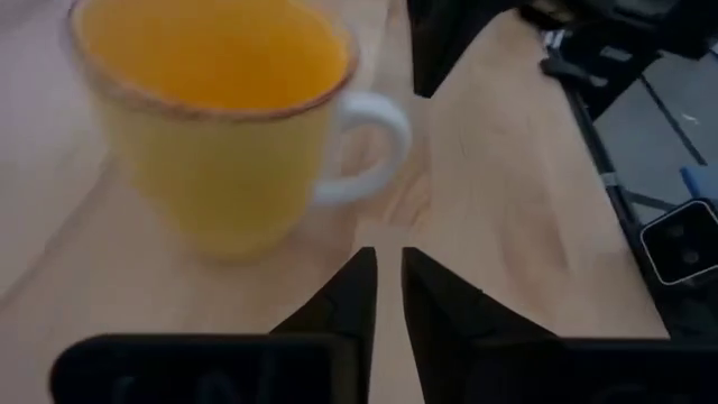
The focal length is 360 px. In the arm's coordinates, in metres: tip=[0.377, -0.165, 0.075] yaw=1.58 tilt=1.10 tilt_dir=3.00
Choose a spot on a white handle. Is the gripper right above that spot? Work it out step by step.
White handle: pixel (376, 147)
Going straight down, the gripper lands at: (337, 356)
Offset right in the image ≈ 0.019 m
Offset up in the image ≈ 0.143 m
Image right, in the arm's axes = (cos(yaw), sin(yaw)) = (cos(1.58), sin(1.58)) = (-0.009, 1.000)
Image up, in the arm's axes = (-sin(yaw), cos(yaw)) = (-1.000, -0.009)
Move = offset right * image right + offset up * image up = 0.019 * (-0.009, 1.000) + 0.143 * (-1.000, -0.009) = (-0.143, 0.018) m
Goal = tip + move = (0.377, -0.165) + (-0.143, 0.018) = (0.234, -0.147) m
Distance to move = sqrt((-0.143)^2 + 0.018^2) = 0.144 m
Lined up (within 0.02 m)? 0.144 >= 0.02, so no
